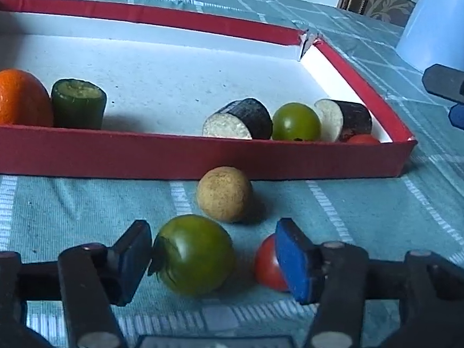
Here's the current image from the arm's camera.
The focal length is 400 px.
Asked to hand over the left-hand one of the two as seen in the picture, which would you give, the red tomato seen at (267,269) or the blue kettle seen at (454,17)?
The red tomato.

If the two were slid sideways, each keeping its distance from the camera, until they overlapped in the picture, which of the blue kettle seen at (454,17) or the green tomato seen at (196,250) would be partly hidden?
The blue kettle.

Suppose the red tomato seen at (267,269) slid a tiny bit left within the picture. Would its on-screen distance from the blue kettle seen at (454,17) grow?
Yes.

